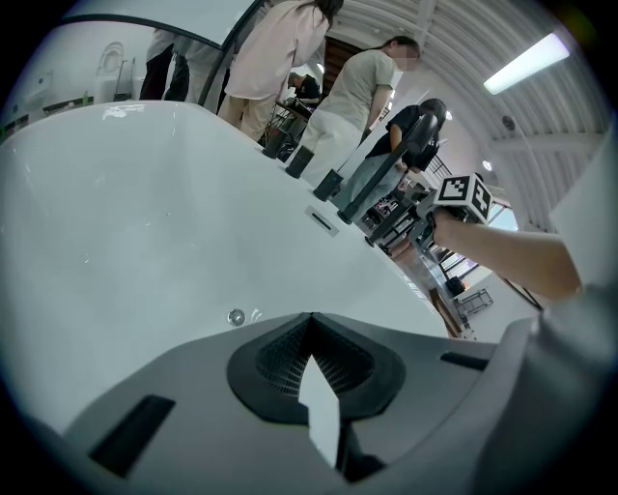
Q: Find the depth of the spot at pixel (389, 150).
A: ~0.756 m.
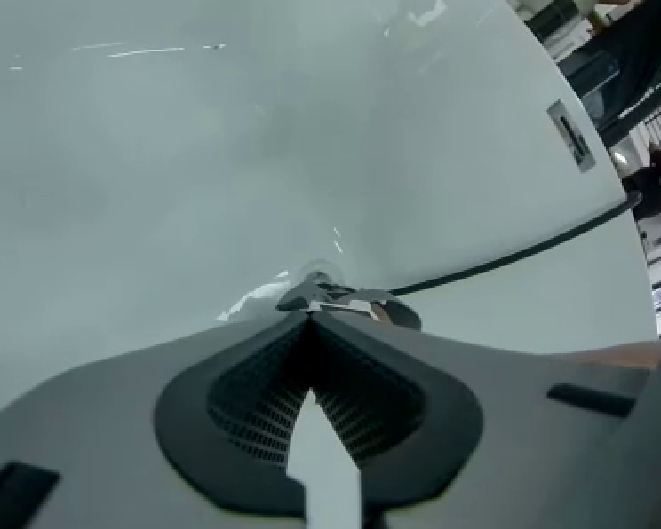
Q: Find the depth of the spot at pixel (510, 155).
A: ~0.332 m.
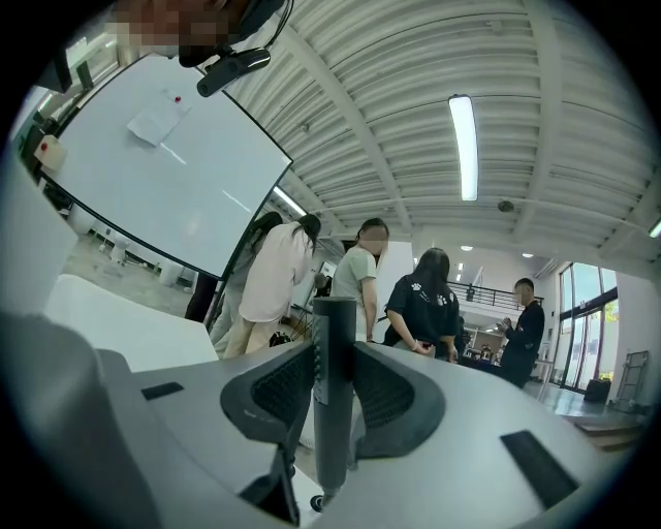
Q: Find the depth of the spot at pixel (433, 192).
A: ~1.904 m.
